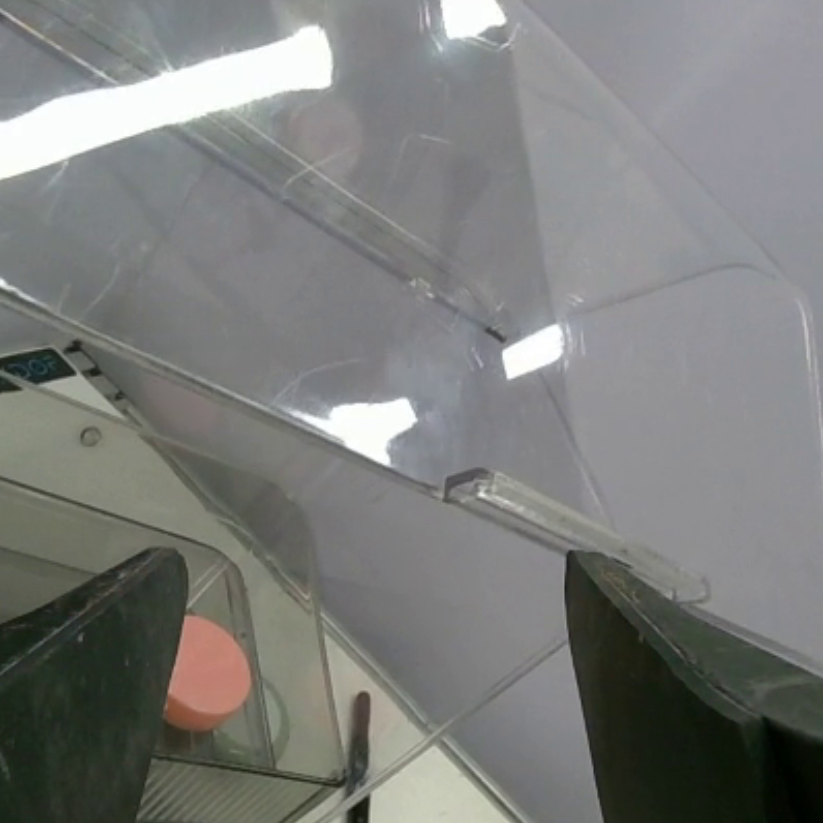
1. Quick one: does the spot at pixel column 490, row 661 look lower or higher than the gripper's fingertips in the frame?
Lower
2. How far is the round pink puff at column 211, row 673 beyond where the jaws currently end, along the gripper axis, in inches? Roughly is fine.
~4 in
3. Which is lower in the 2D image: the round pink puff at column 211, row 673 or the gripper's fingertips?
The round pink puff at column 211, row 673
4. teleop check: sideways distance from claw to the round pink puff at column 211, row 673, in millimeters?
Left by 86 mm
